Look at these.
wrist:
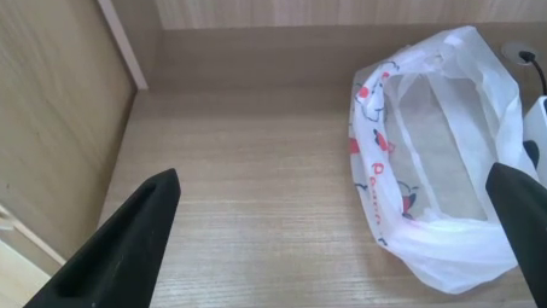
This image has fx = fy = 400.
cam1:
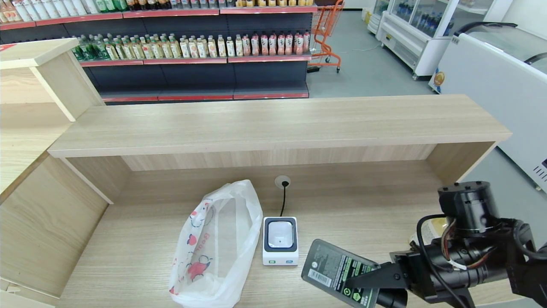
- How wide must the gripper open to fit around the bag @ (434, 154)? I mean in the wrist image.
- Roughly 20 cm
